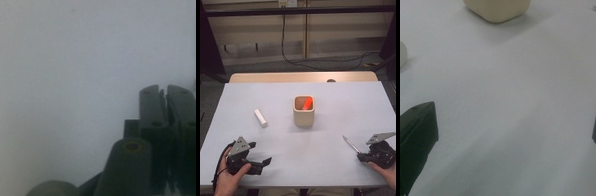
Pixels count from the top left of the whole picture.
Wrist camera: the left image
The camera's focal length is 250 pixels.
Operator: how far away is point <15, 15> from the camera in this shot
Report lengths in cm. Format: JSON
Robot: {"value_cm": 15.8}
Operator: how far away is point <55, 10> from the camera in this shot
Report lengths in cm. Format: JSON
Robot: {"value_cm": 15.1}
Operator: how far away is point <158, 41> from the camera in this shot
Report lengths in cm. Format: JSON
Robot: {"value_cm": 12.9}
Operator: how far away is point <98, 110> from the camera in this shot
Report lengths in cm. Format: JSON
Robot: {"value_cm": 12.9}
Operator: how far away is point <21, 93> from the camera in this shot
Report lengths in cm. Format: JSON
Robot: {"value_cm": 14.4}
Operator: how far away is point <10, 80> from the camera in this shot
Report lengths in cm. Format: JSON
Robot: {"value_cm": 14.8}
